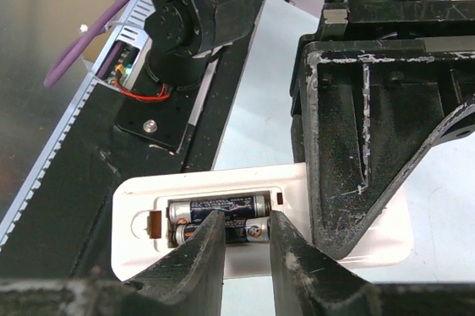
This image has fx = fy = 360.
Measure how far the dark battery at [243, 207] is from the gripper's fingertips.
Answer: 9 millimeters.
